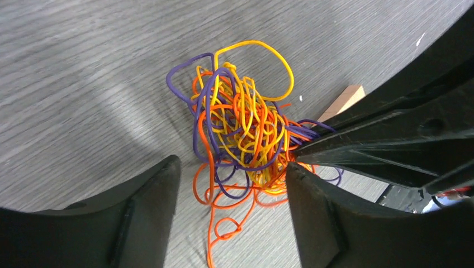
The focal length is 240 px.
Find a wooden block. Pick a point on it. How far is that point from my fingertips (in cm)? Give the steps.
Where the fingertips would meet: pixel (231, 164), depth ≈ 14.9 cm
Wooden block: pixel (352, 94), depth ≈ 23.4 cm
Forward = object depth − fingertip depth = 23.4 − 14.9 = 8.5 cm
Right of the fingertips ≈ 11.6 cm
Down from the fingertips ≈ -5.7 cm
Total distance = √(forward² + right² + down²) = √(8.5² + 11.6² + (-5.7)²) = 15.5 cm
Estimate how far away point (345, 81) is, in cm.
24.6
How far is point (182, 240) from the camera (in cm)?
17.1
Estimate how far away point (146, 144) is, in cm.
14.9
